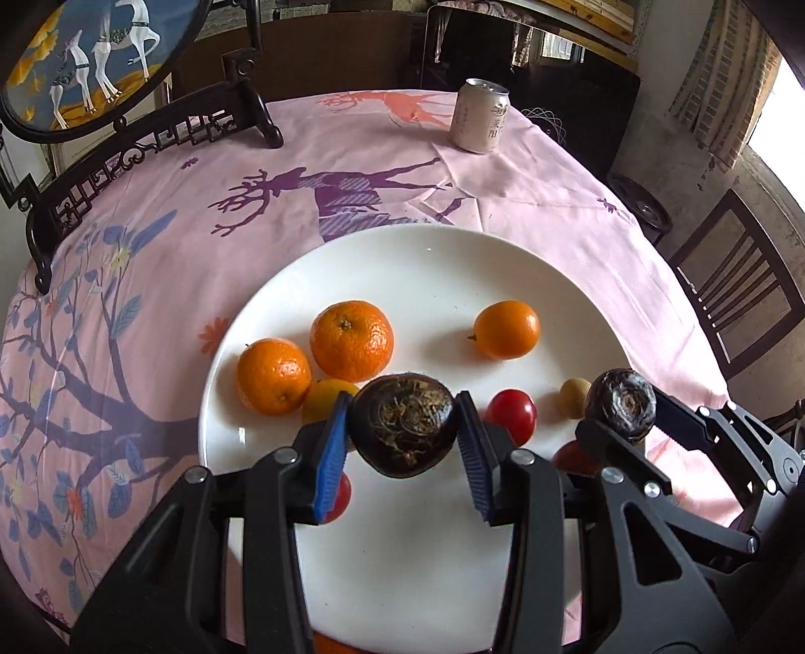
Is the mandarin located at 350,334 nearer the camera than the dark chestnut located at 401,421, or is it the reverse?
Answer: The dark chestnut is in front.
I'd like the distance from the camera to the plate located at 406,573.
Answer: The depth is 0.120 m.
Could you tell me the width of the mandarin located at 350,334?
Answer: 0.043 m, roughly.
